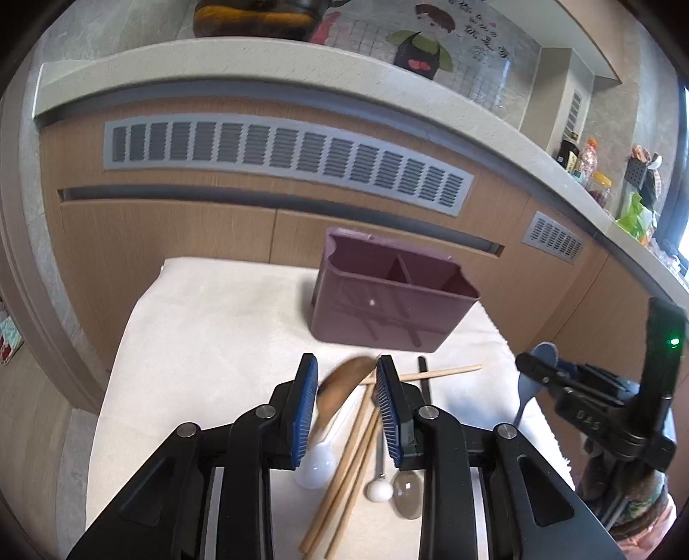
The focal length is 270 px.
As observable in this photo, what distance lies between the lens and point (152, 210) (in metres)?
0.32

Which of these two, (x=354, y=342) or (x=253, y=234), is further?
(x=253, y=234)

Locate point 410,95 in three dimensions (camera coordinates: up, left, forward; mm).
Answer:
(251, -83, 264)

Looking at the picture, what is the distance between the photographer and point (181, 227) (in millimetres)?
346

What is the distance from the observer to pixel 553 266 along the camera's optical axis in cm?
53.9

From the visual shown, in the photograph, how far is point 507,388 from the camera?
0.31m

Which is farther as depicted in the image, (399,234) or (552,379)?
(399,234)

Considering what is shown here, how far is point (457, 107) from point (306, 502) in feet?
1.57

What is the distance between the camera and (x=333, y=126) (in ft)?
0.99

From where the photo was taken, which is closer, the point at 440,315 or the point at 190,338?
the point at 190,338

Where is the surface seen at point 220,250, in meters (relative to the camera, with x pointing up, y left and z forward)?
(0.066, 0.199, 0.383)

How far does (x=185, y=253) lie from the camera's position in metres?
0.37

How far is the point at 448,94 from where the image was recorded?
264 millimetres

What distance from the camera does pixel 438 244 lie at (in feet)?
1.47

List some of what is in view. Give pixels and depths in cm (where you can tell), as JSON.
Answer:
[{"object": "chopsticks", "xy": [353, 465], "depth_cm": 19.9}, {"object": "wooden spoon", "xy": [345, 384]}, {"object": "desk", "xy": [207, 345], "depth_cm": 26.0}]

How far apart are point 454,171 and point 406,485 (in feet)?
1.39

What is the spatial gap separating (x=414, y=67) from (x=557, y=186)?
0.66 meters

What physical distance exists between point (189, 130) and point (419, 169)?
335 mm
